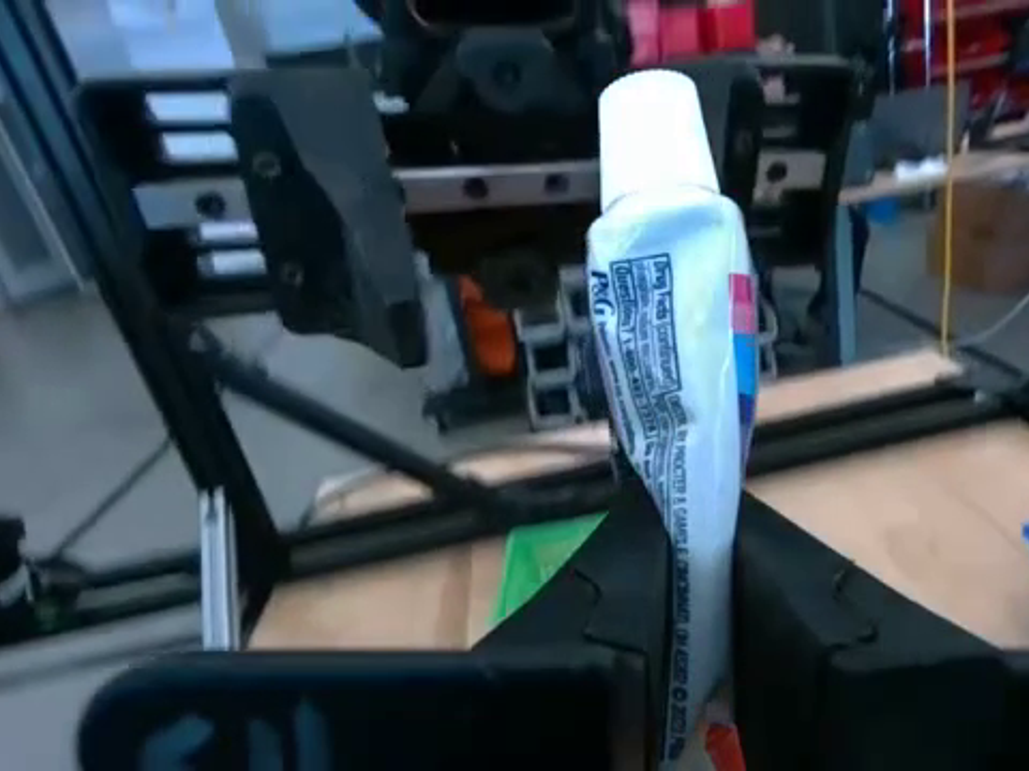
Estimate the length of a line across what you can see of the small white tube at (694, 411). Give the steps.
Actual size ≈ 1.7 cm
Edges: (614, 421), (753, 405)
Apparent size = sqrt((753 - 614)^2 + (421 - 405)^2) = 140 px
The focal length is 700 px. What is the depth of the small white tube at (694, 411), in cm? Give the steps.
Depth = focal length * actual size / apparent size = 700 * 1.7 / 140 = 8.5 cm
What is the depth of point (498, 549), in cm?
62.3
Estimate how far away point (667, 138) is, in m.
0.089
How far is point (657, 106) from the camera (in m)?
0.093
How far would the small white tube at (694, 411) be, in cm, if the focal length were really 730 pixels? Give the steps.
Depth = focal length * actual size / apparent size = 730 * 1.7 / 140 = 8.9 cm
